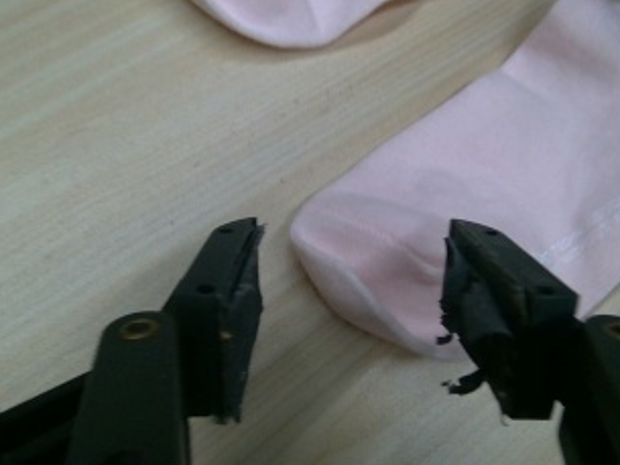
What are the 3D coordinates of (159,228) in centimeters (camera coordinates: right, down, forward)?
(-4.3, -0.1, 12.6)

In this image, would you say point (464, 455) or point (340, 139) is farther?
point (340, 139)

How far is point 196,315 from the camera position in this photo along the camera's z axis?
0.07 meters

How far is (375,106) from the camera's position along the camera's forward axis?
0.15 meters

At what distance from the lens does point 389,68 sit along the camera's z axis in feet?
0.51

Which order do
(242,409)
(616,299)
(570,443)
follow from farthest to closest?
(616,299) > (242,409) > (570,443)

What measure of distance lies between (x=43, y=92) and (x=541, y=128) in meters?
0.17

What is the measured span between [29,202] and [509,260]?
0.12m

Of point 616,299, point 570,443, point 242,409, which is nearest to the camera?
point 570,443

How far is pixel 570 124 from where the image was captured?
159 mm

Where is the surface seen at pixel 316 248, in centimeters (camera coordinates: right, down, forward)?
(0.2, 0.5, 12.7)

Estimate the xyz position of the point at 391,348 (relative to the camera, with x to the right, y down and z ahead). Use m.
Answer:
(0.023, 0.033, 0.125)

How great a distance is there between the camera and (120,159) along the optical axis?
0.13 m

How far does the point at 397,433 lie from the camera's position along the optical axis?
11.8 centimetres

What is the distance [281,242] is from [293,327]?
0.082 ft

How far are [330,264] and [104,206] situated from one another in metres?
0.07

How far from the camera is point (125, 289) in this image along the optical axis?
4.69 inches

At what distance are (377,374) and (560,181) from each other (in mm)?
92

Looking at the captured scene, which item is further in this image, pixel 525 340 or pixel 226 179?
pixel 226 179

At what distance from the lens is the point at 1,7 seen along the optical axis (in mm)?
141

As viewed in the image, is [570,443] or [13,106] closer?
[570,443]

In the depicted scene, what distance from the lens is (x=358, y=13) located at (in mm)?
156

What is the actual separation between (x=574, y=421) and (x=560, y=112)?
0.13 m
